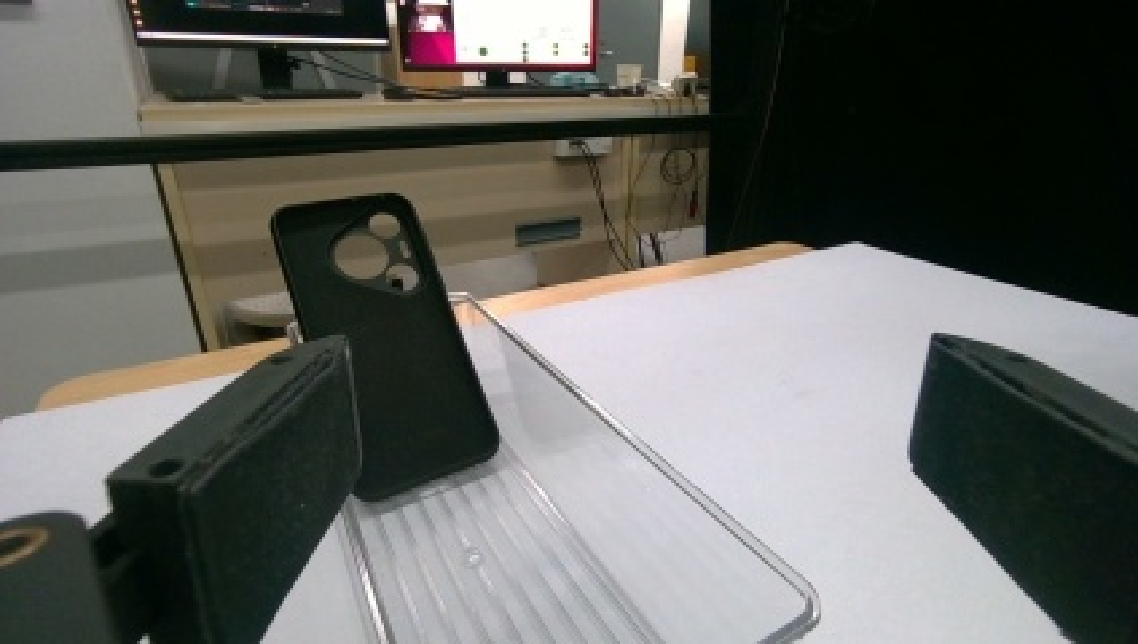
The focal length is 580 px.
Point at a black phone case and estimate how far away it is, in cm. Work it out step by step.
Position in the image: (352, 250)
Edges: (340, 198), (432, 479)
Size in the image = √((432 - 340)² + (479 - 198)²) = 296 px
True size ≈ 16.6 cm
Depth = focal length · true size / size in the image = 580 · 16.6 / 296 = 32.5 cm
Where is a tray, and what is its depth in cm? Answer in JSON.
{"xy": [562, 543], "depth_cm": 25.7}
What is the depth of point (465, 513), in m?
0.273
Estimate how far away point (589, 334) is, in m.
0.469
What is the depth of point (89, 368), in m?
1.202
